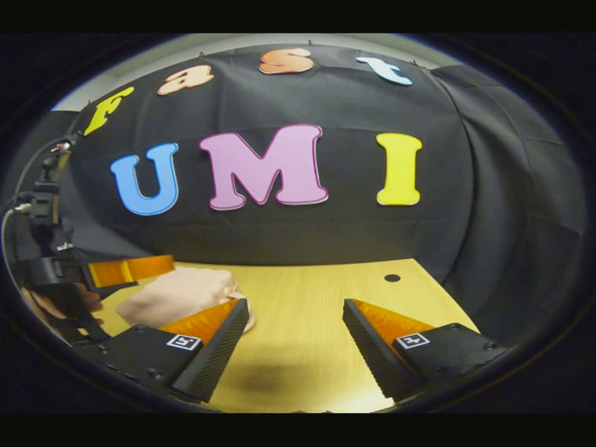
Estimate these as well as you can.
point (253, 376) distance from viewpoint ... 27.7 cm
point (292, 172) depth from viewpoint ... 56.8 cm
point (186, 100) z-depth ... 46.5 cm
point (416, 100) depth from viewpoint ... 49.6 cm
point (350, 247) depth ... 68.5 cm
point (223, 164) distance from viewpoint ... 55.3 cm
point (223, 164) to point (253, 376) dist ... 63.9 cm
